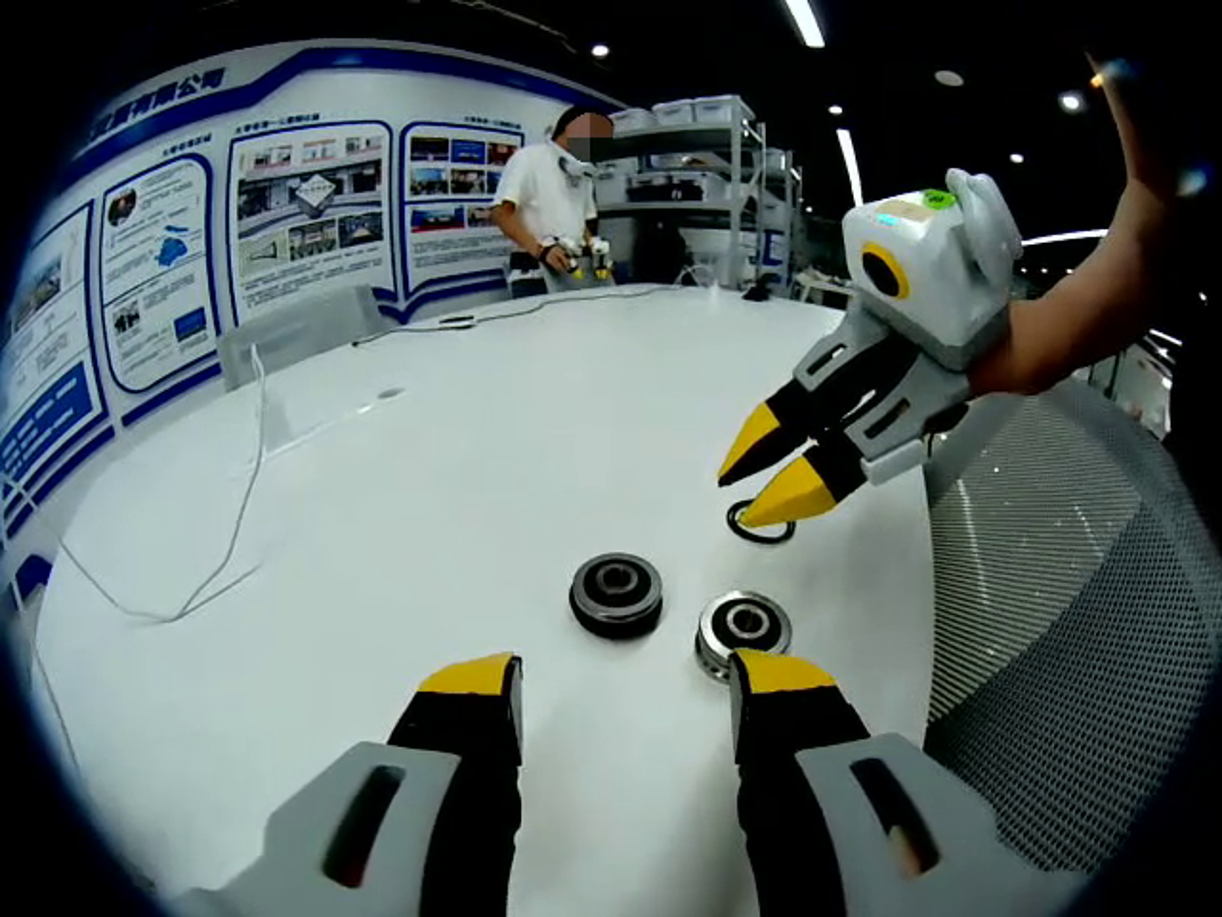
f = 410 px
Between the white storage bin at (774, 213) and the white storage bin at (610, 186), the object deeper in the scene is the white storage bin at (774, 213).
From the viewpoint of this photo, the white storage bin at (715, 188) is 208.4 cm away.
